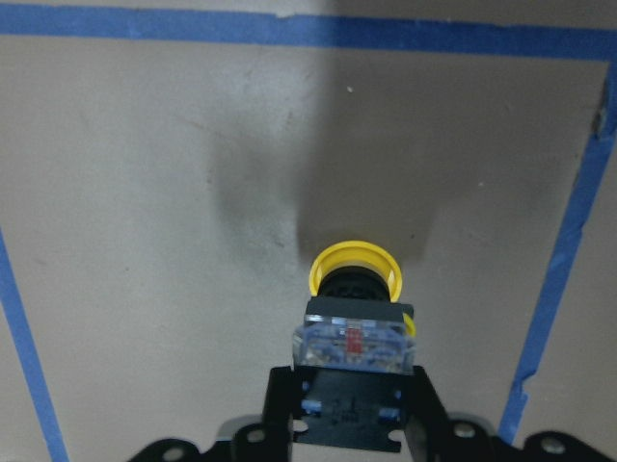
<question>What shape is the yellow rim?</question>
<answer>A round ring</answer>
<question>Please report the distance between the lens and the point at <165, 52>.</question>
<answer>15.5 centimetres</answer>
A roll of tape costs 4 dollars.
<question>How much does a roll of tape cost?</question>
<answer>4 dollars</answer>
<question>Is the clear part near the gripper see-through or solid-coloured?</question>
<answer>See-through</answer>
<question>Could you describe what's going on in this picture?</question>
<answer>A dark gripper reaches in from the bottom of the view, with a black and clear object at its jaws and a yellow ring just beyond it. The surface behind is plain and greyish, with strips of blue tape along the top and both sides. A soft shadow falls across the middle.</answer>
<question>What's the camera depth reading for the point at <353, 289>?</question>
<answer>16.1 centimetres</answer>
